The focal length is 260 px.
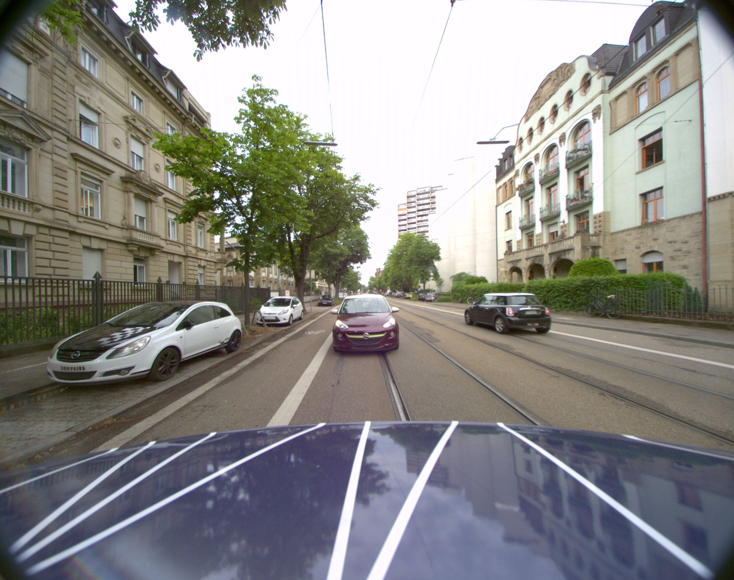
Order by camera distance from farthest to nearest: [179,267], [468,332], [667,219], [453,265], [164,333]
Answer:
[453,265] > [179,267] > [667,219] > [468,332] > [164,333]

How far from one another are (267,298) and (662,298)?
989 inches

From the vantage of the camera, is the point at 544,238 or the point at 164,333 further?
the point at 544,238

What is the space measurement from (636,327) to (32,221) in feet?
82.4

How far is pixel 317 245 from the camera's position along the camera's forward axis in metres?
18.8

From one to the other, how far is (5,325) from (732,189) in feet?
88.7

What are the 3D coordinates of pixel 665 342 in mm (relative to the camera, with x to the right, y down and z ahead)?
(8795, 1465, 7645)

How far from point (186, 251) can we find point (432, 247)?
40013mm

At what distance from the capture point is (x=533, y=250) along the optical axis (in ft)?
75.7

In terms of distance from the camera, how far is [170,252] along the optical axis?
19.3 m

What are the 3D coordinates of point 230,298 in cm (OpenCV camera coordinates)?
(-902, 37, 1689)

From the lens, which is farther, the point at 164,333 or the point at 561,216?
the point at 561,216

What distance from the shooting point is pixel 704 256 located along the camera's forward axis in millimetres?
13121

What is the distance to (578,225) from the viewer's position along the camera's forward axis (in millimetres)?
20546

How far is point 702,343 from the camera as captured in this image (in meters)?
6.97

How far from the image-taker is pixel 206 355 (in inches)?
241

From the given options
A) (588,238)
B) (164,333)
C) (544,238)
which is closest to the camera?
(164,333)

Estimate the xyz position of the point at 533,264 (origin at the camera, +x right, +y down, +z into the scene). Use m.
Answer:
(14.98, -2.61, 23.40)

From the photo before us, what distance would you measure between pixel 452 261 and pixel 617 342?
47.2 meters

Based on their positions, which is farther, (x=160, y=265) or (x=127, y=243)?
(x=160, y=265)

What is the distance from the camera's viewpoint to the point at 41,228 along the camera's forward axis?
11.5m

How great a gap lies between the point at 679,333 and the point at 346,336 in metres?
10.9

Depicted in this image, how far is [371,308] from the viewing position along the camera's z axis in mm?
8396
